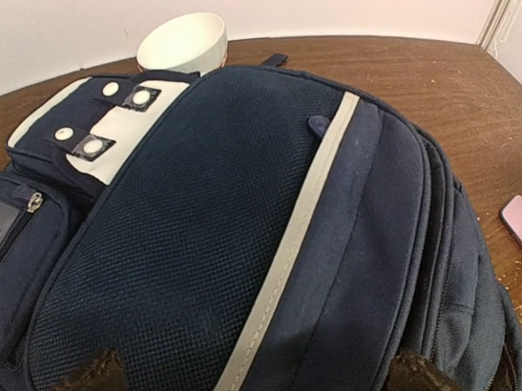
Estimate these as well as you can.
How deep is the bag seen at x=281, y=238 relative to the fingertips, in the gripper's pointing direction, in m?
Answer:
Along where the gripper points, the separation between its tips and the bag seen at x=281, y=238 is 0.059 m.
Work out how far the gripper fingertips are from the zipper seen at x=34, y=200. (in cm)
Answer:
The separation between the fingertips and the zipper seen at x=34, y=200 measures 17.6 cm.
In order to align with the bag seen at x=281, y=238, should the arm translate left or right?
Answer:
In the photo, the bag seen at x=281, y=238 is found to the right of the gripper.
